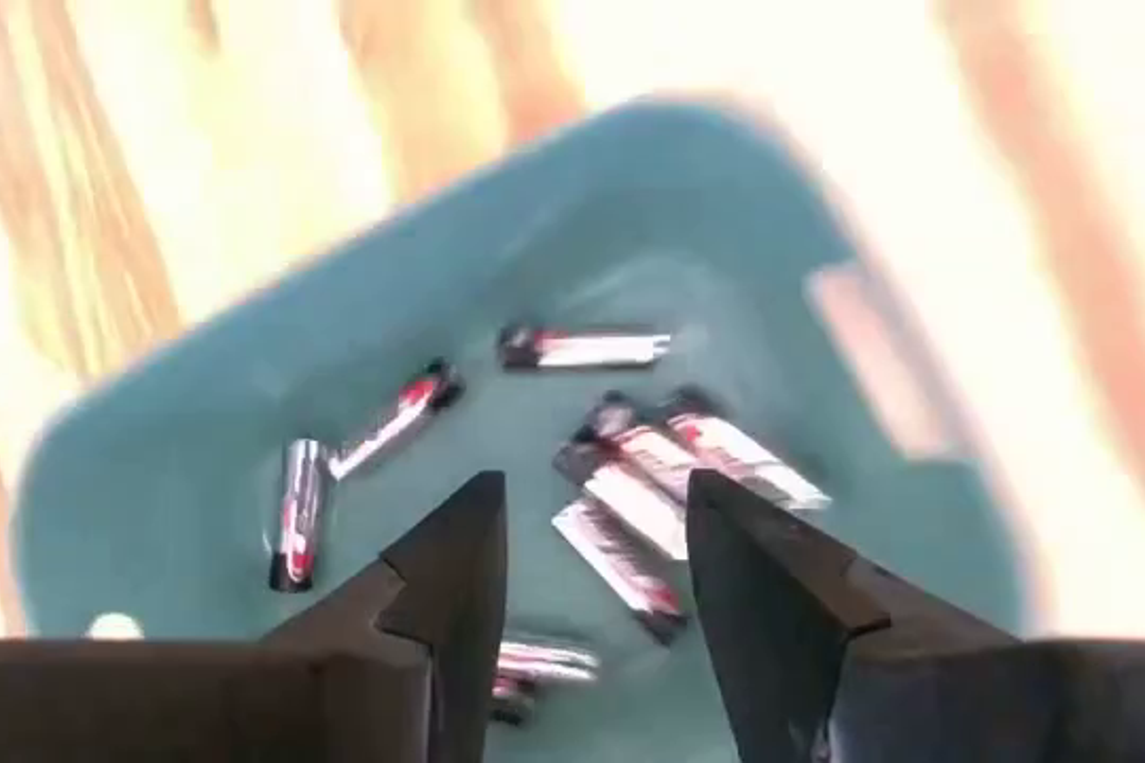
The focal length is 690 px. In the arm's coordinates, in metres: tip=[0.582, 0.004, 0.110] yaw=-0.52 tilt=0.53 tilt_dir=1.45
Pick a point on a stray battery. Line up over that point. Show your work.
Stray battery: at (435, 388)
Where the gripper would land: (632, 493)
Gap right in the picture ≈ -0.059 m
Gap up in the picture ≈ 0.031 m
Picture right, in the arm's axes = (cos(yaw), sin(yaw)) = (cos(-0.52), sin(-0.52)) = (0.868, -0.497)
Picture up, in the arm's axes = (-sin(yaw), cos(yaw)) = (0.497, 0.868)
Move = gap right · picture right + gap up · picture up = -0.059 · (0.868, -0.497) + 0.031 · (0.497, 0.868) = (-0.036, 0.056) m
Target = tip + move = (0.582, 0.004) + (-0.036, 0.056) = (0.546, 0.060) m
Distance to move = √((-0.036)² + 0.056²) = 0.067 m
Lined up before the move (within 0.02 m)? 0.067 ≥ 0.02, so no
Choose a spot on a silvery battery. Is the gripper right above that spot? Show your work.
Silvery battery: at (717, 441)
Where the gripper would land: (632, 493)
Gap right in the picture ≈ 0.025 m
Gap up in the picture ≈ 0.014 m
Picture right, in the arm's axes = (cos(yaw), sin(yaw)) = (cos(-0.52), sin(-0.52)) = (0.868, -0.497)
Picture up, in the arm's axes = (-sin(yaw), cos(yaw)) = (0.497, 0.868)
Move = gap right · picture right + gap up · picture up = 0.025 · (0.868, -0.497) + 0.014 · (0.497, 0.868) = (0.029, 0.000) m
Target = tip + move = (0.582, 0.004) + (0.029, 0.000) = (0.611, 0.004) m
Distance to move = √(0.029² + 0.000²) = 0.029 m
Lined up (within 0.02 m)? 0.029 ≥ 0.02, so no
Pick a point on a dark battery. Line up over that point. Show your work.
Dark battery: at (308, 456)
Where the gripper would land: (632, 493)
Gap right in the picture ≈ -0.101 m
Gap up in the picture ≈ 0.010 m
Picture right, in the arm's axes = (cos(yaw), sin(yaw)) = (cos(-0.52), sin(-0.52)) = (0.868, -0.497)
Picture up, in the arm's axes = (-sin(yaw), cos(yaw)) = (0.497, 0.868)
Move = gap right · picture right + gap up · picture up = -0.101 · (0.868, -0.497) + 0.010 · (0.497, 0.868) = (-0.083, 0.059) m
Target = tip + move = (0.582, 0.004) + (-0.083, 0.059) = (0.499, 0.063) m
Distance to move = √((-0.083)² + 0.059²) = 0.102 m
Lined up before the move (within 0.02 m)? 0.102 ≥ 0.02, so no
